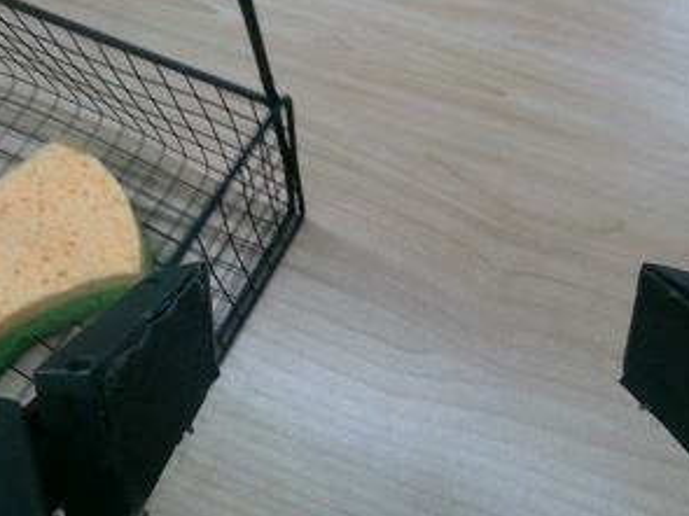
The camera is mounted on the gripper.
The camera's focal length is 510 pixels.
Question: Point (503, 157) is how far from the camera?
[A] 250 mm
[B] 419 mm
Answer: A

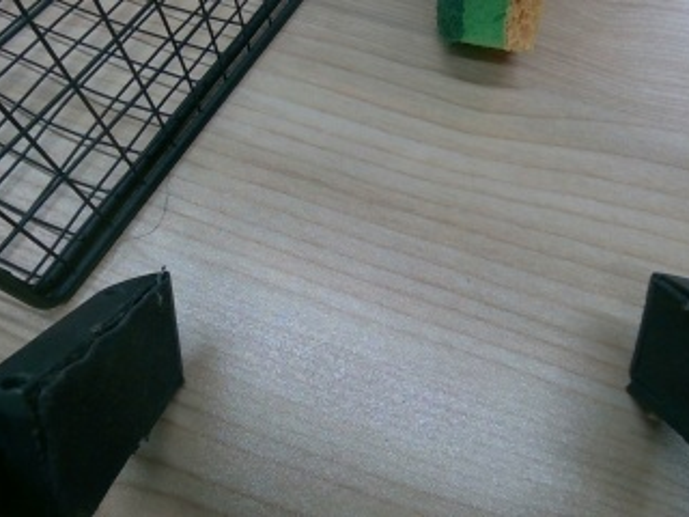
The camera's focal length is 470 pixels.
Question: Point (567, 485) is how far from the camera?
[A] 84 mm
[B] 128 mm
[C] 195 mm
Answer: A

